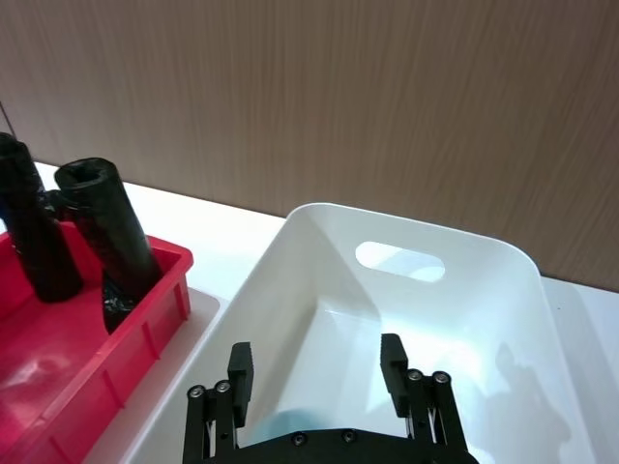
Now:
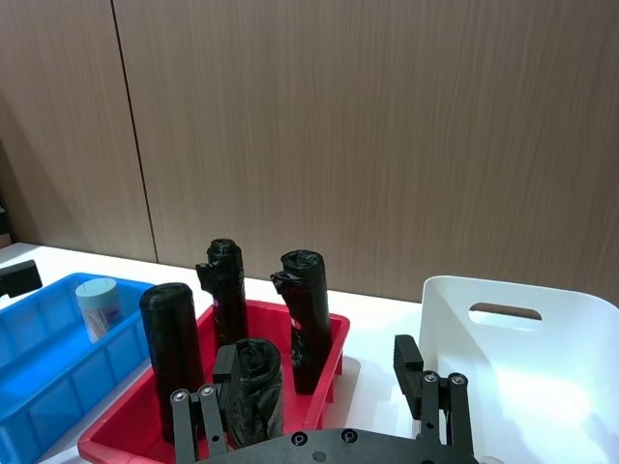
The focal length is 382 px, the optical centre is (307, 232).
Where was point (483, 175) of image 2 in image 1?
[410, 60]
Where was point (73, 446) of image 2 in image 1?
out of view
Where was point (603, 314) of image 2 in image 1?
[518, 271]
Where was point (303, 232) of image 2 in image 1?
[185, 128]
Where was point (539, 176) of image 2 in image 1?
[486, 66]
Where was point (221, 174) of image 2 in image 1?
[71, 38]
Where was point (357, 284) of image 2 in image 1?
[255, 198]
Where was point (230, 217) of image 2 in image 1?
[96, 101]
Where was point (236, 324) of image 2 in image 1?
[44, 251]
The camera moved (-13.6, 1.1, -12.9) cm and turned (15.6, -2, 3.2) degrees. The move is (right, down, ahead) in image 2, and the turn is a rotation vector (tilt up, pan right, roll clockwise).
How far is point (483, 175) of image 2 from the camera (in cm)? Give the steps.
Same point in image 1: (410, 60)
Lens distortion: small
Corrected for the turn = (410, 60) rotated by (-15.6, 2, -3.2) degrees = (409, 168)
Disparity in x = 409 - 483 = -74 px
Pixels from centre = 409 - 307 = 102 px
Depth = (focal length * move right - pixels from centre * move ahead) / disparity = (382 * (-13.6) - 102 * (-12.9)) / (-74) = (-5195.2 - (-1315.8)) / (-74) = -3879.4 / (-74) = 52.4 cm
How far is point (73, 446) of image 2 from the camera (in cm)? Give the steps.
Same point in image 1: out of view, so can't triangulate
Estimated depth ~ 37.3 cm
